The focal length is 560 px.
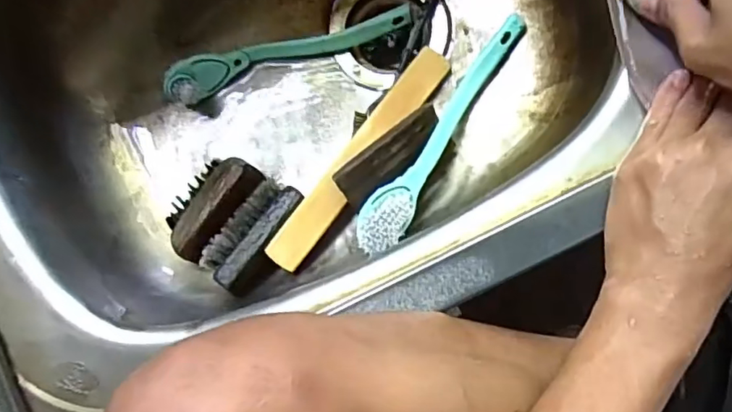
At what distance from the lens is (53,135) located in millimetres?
493

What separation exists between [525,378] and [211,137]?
1.187ft

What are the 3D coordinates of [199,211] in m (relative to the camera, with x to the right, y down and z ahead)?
(-0.139, 0.005, 0.488)

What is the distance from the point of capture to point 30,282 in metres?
0.408

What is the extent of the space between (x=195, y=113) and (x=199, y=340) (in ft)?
1.107

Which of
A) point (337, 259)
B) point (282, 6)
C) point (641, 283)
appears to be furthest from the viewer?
point (282, 6)

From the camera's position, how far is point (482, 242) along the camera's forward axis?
35.0cm

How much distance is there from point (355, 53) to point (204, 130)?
159 millimetres

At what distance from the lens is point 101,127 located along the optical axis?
52.9cm

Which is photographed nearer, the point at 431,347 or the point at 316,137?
the point at 431,347

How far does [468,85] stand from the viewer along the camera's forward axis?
48.1 cm

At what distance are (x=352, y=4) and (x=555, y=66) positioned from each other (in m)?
0.196

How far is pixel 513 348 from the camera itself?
35.5cm

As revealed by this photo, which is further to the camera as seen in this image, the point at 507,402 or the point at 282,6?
the point at 282,6

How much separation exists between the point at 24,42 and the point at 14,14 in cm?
2.1

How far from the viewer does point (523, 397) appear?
1.041 ft

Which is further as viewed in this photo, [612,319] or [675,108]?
[675,108]

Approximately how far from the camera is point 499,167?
466 millimetres

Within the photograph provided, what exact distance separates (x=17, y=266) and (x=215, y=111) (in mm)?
212

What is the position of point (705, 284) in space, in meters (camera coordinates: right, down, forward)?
(0.181, 0.042, 0.281)

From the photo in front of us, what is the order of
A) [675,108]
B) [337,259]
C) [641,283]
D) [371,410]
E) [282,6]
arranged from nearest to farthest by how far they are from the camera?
[371,410], [641,283], [675,108], [337,259], [282,6]

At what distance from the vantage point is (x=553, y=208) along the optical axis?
0.347 metres

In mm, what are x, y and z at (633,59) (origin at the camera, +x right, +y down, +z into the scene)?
(173, -94, 349)
